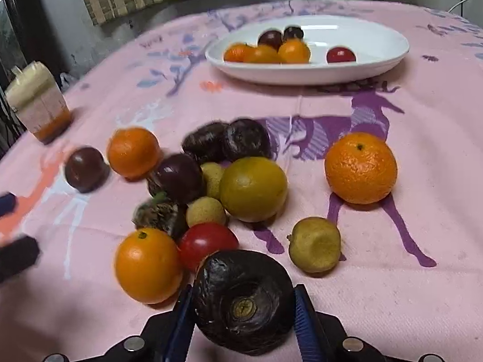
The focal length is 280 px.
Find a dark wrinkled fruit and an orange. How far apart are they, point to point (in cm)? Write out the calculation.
Dark wrinkled fruit: at (244, 304), depth: about 10.3 cm
Orange: at (361, 172), depth: about 13.9 cm
Offset in the image plane: about 8.6 cm
Depth offset = 13.9 - 10.3 = 3.6 cm
Distance = sqrt(offset in the image plane^2 + depth offset^2) = sqrt(8.6^2 + 3.6^2) = 9.3 cm
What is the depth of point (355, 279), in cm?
12.8
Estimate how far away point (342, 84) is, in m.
0.243
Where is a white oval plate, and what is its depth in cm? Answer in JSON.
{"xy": [379, 48], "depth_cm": 27.6}
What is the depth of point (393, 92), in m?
0.221
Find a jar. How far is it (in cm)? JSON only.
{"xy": [34, 94], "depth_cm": 27.6}
